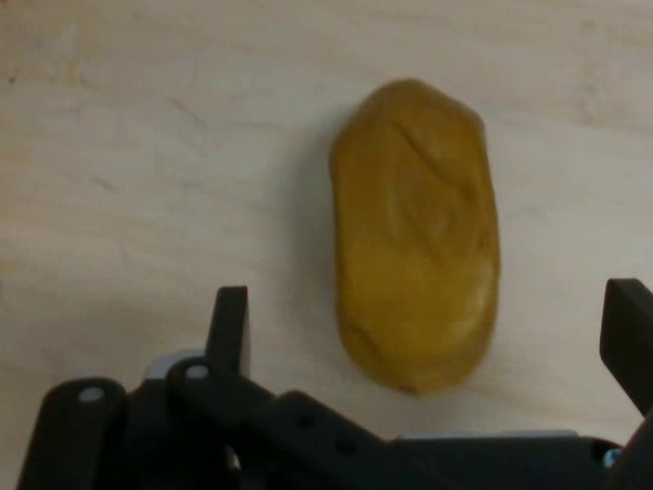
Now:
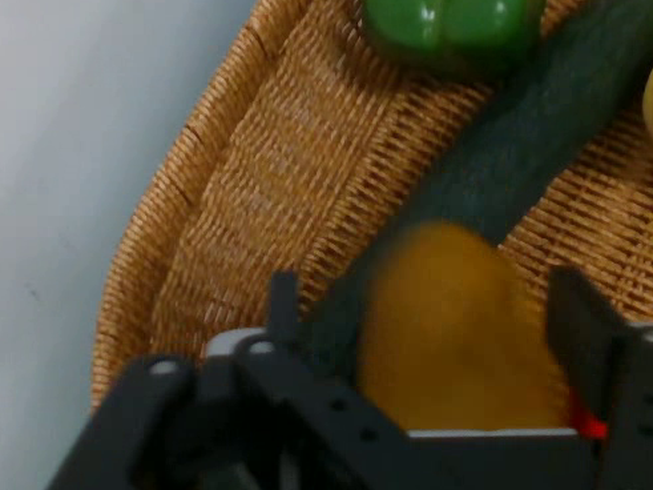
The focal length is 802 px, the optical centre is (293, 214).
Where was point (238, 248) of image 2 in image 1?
out of view
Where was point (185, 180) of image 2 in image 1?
out of view
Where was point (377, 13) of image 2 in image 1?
out of view
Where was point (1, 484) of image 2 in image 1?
out of view
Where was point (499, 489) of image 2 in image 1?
on the gripper
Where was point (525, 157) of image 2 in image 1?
out of view
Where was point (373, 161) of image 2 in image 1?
out of view
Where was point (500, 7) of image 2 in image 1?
out of view
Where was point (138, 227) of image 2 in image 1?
out of view
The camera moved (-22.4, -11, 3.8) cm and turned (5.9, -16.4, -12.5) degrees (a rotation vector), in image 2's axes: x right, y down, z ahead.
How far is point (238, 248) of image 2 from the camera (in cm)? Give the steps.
Match in image 1: out of view, so can't triangulate
Depth: about 34.4 cm
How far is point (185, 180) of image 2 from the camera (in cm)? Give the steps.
Match in image 1: out of view, so can't triangulate
Depth: about 34.1 cm
